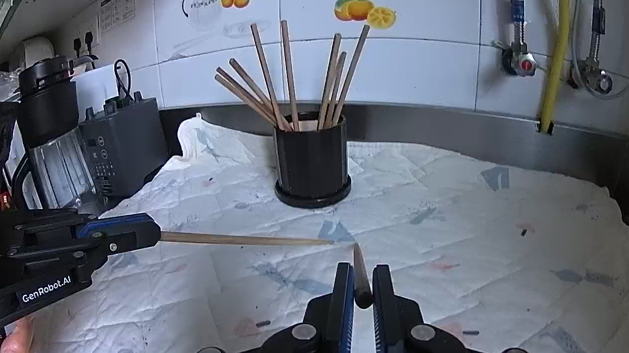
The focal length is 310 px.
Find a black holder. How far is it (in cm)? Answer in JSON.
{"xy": [310, 158], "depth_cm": 38.5}
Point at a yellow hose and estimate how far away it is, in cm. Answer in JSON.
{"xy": [550, 100], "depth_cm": 39.8}
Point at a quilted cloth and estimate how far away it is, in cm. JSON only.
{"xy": [506, 256], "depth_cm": 31.2}
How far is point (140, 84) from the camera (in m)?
0.571
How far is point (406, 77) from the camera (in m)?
0.458
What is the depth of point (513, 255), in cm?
31.1
